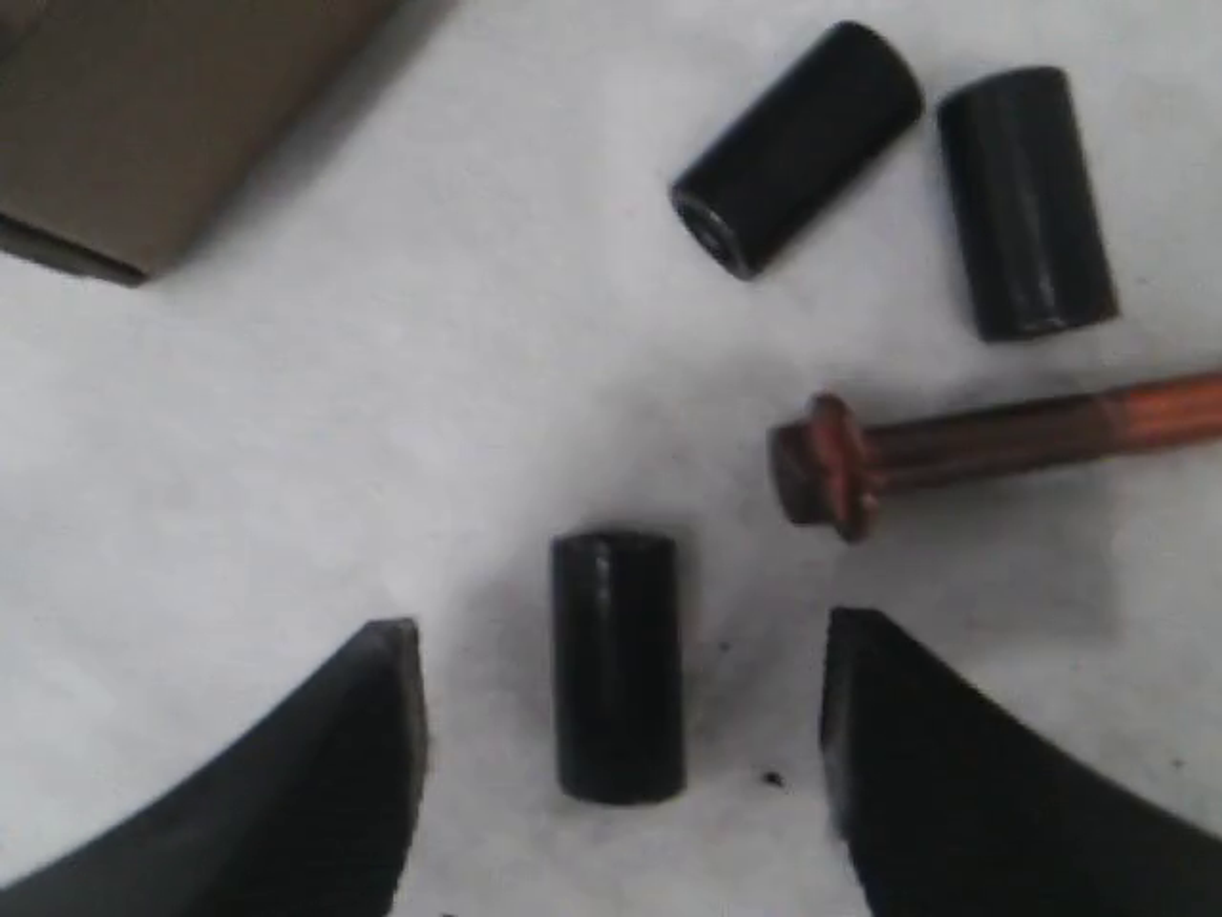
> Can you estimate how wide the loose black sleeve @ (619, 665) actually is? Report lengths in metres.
0.018 metres.
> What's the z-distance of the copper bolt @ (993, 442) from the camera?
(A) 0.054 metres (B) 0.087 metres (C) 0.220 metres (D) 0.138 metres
(D) 0.138 metres
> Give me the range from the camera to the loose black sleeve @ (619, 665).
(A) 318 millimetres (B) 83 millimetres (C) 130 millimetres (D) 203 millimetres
(C) 130 millimetres
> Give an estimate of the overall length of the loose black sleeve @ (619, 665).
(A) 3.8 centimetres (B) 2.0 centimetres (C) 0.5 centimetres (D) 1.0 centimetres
(A) 3.8 centimetres
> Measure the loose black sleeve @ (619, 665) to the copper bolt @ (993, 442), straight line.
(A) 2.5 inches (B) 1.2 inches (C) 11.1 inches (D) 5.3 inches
(A) 2.5 inches
